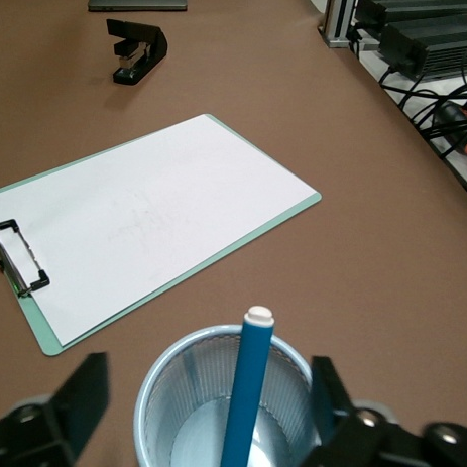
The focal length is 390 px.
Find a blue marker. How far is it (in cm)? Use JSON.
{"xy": [259, 321], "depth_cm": 19.0}
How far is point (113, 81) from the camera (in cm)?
60.9
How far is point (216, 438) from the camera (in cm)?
25.0
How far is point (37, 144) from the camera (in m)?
0.49
